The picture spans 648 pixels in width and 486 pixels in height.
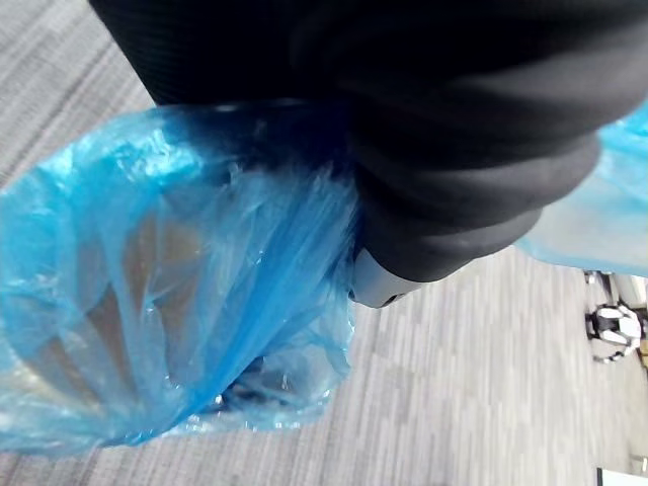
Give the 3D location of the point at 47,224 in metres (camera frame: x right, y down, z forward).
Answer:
(-0.077, -0.008, 0.082)

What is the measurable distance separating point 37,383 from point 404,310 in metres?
1.128

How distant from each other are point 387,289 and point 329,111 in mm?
52

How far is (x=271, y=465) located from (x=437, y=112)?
0.837 meters

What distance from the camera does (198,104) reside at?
3.22 inches

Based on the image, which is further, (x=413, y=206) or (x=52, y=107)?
(x=52, y=107)

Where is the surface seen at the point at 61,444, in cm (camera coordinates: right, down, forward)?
(-8.1, 5.7, 9.0)

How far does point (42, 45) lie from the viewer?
53.3cm

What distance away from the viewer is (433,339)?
49.49 inches

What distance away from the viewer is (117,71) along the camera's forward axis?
0.612 m

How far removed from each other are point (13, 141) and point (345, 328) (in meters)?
0.678

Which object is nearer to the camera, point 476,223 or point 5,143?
point 476,223

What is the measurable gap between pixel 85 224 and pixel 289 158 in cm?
5.8

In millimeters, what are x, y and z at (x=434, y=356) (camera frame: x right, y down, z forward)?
(411, 419, 1244)

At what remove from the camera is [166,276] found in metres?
0.086

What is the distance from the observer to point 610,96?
0.142 ft

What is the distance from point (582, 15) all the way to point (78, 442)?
150mm

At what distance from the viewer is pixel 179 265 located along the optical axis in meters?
0.085

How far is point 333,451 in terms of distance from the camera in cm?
82.6

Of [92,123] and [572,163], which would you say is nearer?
[572,163]

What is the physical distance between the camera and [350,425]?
34.67 inches

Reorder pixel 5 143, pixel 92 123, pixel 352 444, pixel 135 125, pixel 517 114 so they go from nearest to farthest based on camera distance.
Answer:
pixel 517 114, pixel 135 125, pixel 5 143, pixel 92 123, pixel 352 444

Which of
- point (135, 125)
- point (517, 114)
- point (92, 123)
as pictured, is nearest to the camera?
point (517, 114)
